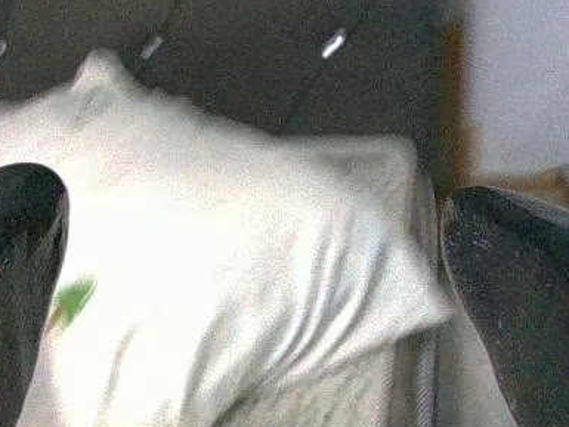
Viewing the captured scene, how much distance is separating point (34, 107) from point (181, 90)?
230 millimetres

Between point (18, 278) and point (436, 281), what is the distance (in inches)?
22.03

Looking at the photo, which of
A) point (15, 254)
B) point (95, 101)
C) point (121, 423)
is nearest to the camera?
point (15, 254)

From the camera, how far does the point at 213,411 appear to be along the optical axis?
0.51 metres

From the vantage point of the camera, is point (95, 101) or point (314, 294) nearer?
point (314, 294)

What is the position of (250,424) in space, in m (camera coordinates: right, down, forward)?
(-0.031, 0.183, 0.540)

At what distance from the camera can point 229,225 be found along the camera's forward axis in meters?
0.54

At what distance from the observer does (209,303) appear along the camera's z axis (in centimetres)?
50.1

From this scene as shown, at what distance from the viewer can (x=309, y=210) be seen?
555mm

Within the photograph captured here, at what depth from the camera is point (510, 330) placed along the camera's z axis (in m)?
0.09

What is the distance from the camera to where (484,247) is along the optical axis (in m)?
0.10

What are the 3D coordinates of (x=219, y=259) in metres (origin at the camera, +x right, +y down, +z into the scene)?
(-0.057, 0.039, 0.519)

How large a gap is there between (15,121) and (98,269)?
386mm

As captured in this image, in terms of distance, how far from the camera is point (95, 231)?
55.3 cm

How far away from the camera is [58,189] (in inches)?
3.77

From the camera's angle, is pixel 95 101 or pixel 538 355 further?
pixel 95 101

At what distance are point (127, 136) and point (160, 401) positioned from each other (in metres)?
0.30

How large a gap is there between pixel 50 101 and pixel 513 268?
33.40 inches

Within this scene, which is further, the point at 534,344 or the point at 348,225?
the point at 348,225

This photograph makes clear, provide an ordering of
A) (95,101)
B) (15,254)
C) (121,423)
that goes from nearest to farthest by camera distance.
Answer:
(15,254)
(121,423)
(95,101)

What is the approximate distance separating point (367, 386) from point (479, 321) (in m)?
0.48

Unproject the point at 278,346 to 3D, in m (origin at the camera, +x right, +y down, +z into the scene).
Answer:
(-0.007, 0.114, 0.532)

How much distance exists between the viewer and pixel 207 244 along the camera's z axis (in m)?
0.53
